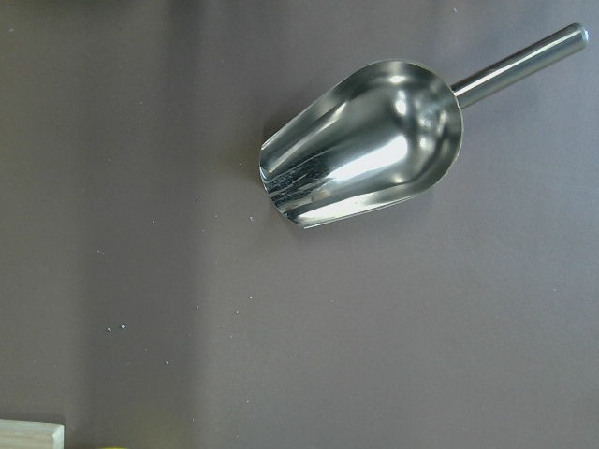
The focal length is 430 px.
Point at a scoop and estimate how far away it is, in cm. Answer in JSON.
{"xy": [366, 155], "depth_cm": 31.4}
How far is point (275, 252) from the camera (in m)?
0.342
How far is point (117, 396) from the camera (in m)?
0.344
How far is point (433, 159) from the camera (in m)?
0.311
